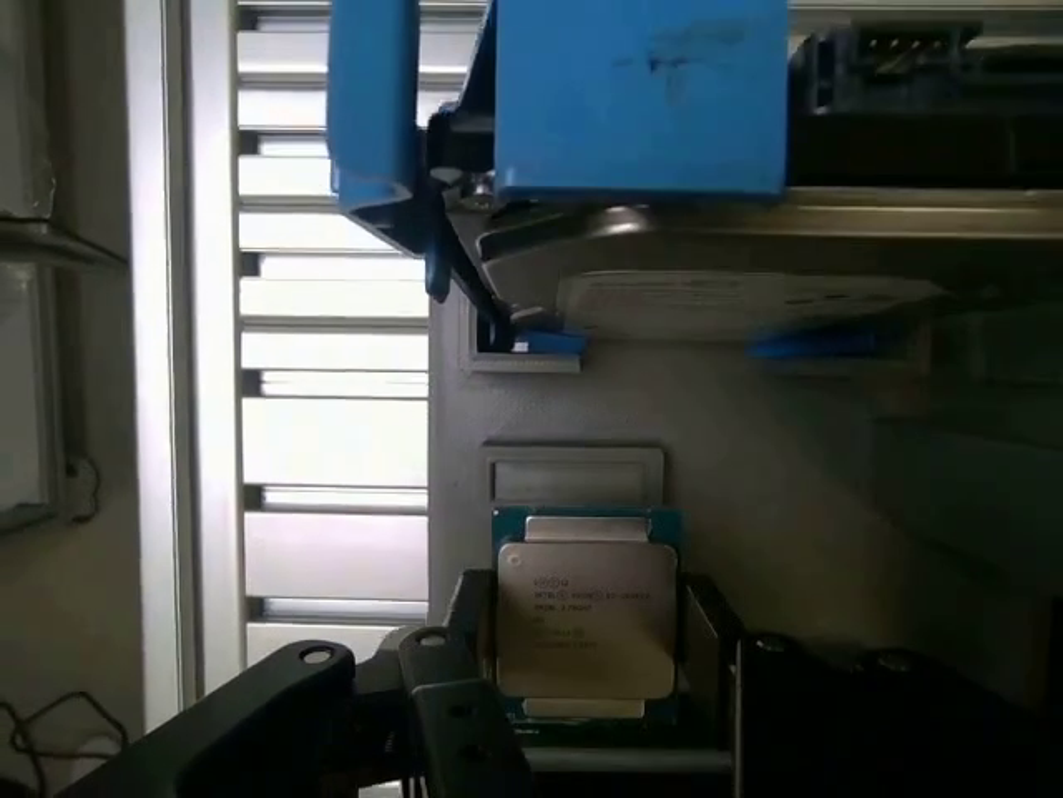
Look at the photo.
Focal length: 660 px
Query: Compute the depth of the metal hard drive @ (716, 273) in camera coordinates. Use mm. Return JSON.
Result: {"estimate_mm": 90}
